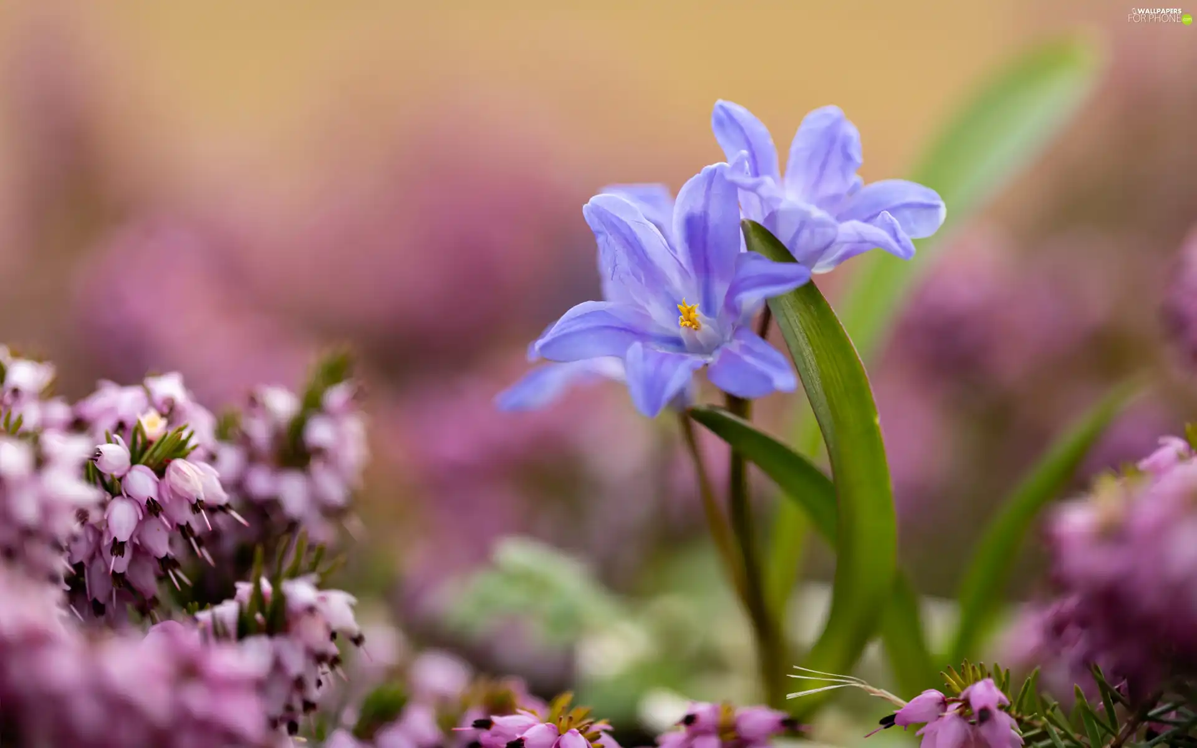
how far away is the heather sprig at (288, 629) from the camera in this shot
Measure in cm.
Answer:
15.2 cm.
What is the distance between the heather sprig at (288, 629) and the pink heather flower at (143, 495), measured point to point? Measure in cm.
Answer:
2.2 cm.
Give me the depth of the purple-blue petal at (709, 234). Measure in cm.
Answer:
15.9 cm.
If you measured straight from the purple-blue petal at (709, 234) to the blue squill flower at (672, 291) with a ruler, what would you get? Measure in cm.
Answer:
1.0 cm.
how far past the spot at (1159, 595) is the flower stalk at (752, 561), depth-wise
Measure in cm.
Answer:
5.5 cm.
Now find how far the flower stalk at (752, 561) is from the spot at (672, 335). Measure in cm.
Answer:
3.5 cm.
How much distance separates the camera from the pink heather flower at (143, 495)? Measure in cm.
Answer:
14.8 cm.
How far into the scene is the blue squill flower at (672, 291), counting from the camera? Measure in cm.
Answer:
16.6 cm.
